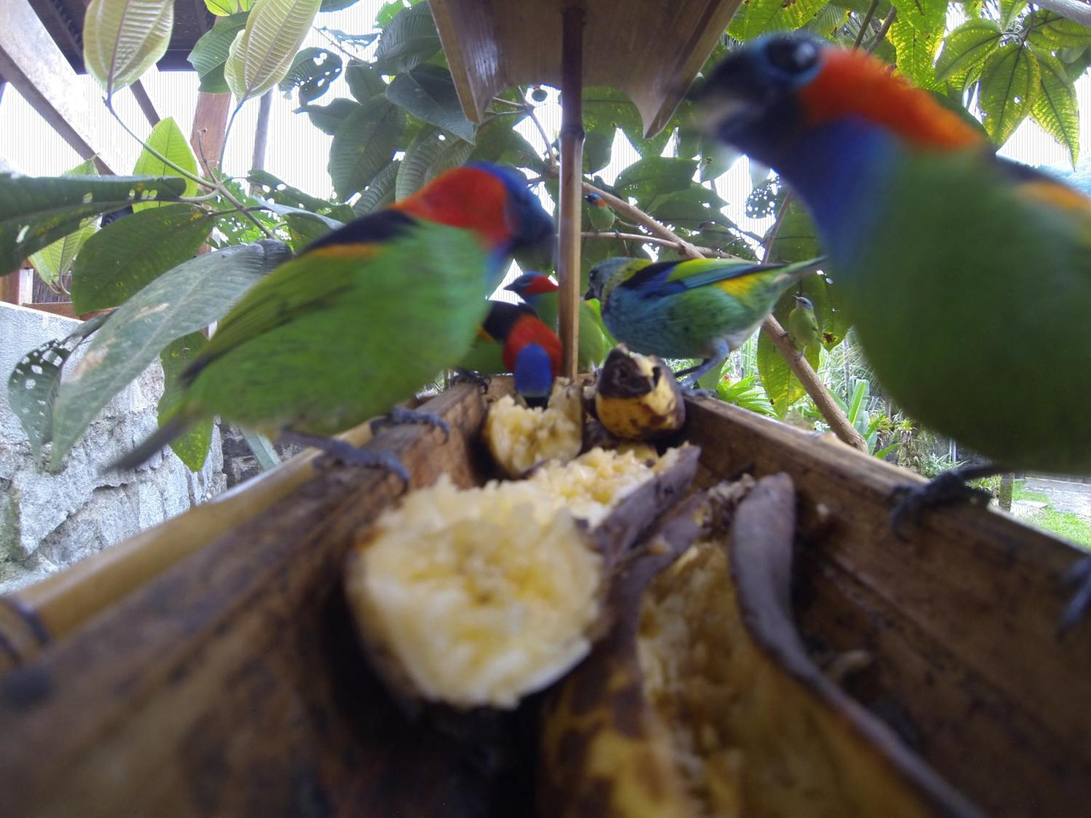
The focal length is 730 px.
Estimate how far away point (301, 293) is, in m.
0.21
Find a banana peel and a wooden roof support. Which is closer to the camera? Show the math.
Banana peel: pixel (637, 396), depth ≈ 23.8 cm
Wooden roof support: pixel (569, 182), depth ≈ 34.1 cm
Depths: 23.8 < 34.1
Closer to the camera: banana peel
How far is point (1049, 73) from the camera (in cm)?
41.3
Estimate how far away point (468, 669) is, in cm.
10.2
